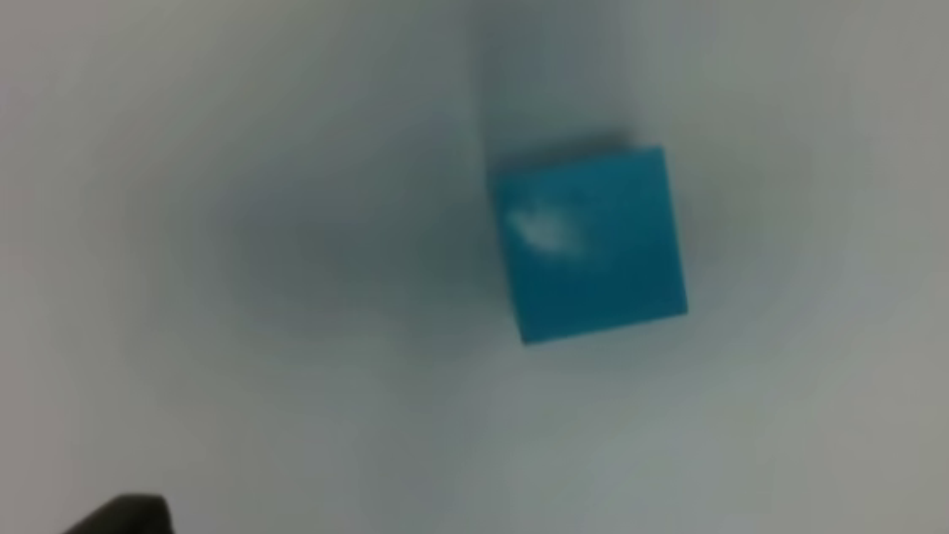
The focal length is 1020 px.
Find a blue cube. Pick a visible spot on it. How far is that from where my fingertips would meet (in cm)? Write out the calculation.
Where the fingertips would meet: at (577, 526), depth ≈ 12.4 cm
Blue cube: at (591, 245), depth ≈ 23.8 cm
Ahead = object depth - fingertip depth = 23.8 - 12.4 = 11.4 cm
Right of the fingertips ≈ 0.6 cm
Down from the fingertips ≈ -3.7 cm
Total distance = √(ahead² + right² + down²) = √(11.4² + 0.6² + (-3.7)²) = 12.0 cm
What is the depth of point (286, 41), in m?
0.25
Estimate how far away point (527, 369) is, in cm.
26.6
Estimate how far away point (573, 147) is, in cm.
26.3
